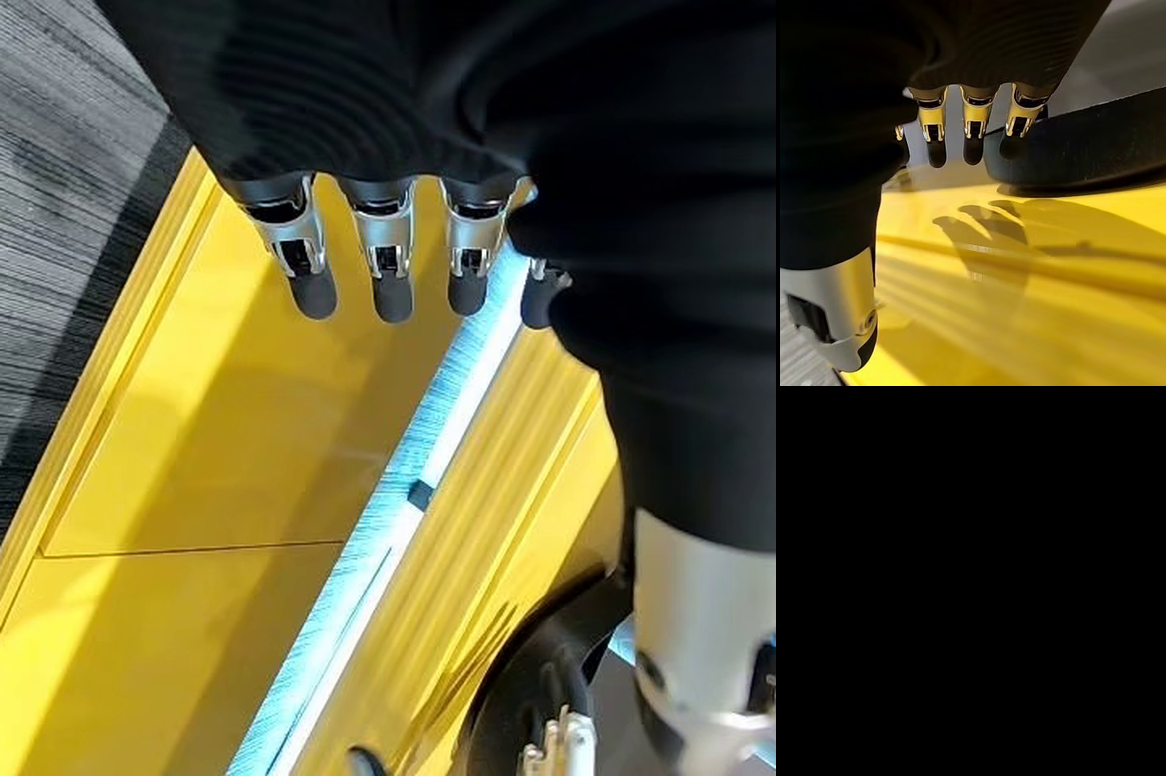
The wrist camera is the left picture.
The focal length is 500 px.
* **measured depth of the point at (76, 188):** 52.4 cm
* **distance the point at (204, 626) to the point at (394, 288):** 50.7 cm
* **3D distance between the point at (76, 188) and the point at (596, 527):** 55.8 cm
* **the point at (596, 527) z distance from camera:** 22.8 cm
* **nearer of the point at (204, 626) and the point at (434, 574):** The point at (434, 574)
